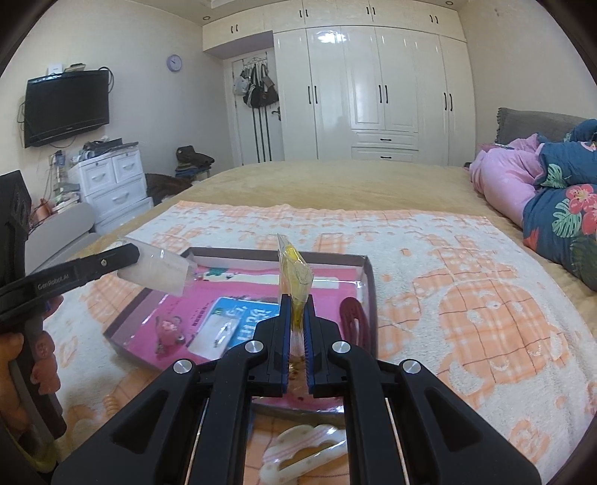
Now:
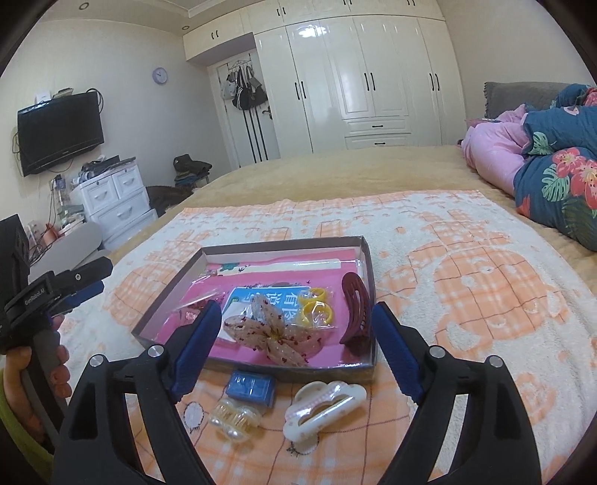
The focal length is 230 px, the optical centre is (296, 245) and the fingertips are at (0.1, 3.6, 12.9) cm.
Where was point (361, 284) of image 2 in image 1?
[361, 311]
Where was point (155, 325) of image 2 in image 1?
[129, 327]
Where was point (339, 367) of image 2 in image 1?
[330, 412]
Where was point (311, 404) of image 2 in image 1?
[294, 448]
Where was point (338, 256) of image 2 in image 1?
[337, 274]
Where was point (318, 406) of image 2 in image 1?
[301, 450]
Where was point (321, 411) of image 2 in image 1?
[305, 457]
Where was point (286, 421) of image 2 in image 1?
[264, 464]
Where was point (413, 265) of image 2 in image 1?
[418, 293]
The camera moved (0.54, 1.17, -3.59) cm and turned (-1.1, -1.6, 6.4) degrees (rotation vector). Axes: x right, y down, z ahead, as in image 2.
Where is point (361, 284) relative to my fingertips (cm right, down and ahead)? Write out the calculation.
In image 1: (361, 311)
Lens distortion: too large to triangulate
Depth ≈ 26.1 cm
Right of the camera ≈ 7.7 cm
Down from the camera ≈ 4.6 cm
From the fingertips = (right, down, depth) − fingertips = (7.7, 4.6, 26.1) − (0.1, 3.6, 12.9) = (7.6, 1.0, 13.2) cm
Between the fingers? no
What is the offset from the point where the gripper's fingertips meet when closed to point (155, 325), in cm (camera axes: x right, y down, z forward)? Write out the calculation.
In image 1: (129, 327)
Lens distortion: too large to triangulate
Depth ≈ 27.7 cm
Right of the camera ≈ -20.8 cm
Down from the camera ≈ 11.8 cm
From the fingertips = (right, down, depth) − fingertips = (-20.8, 11.8, 27.7) − (0.1, 3.6, 12.9) = (-20.9, 8.2, 14.8) cm
Between the fingers? no
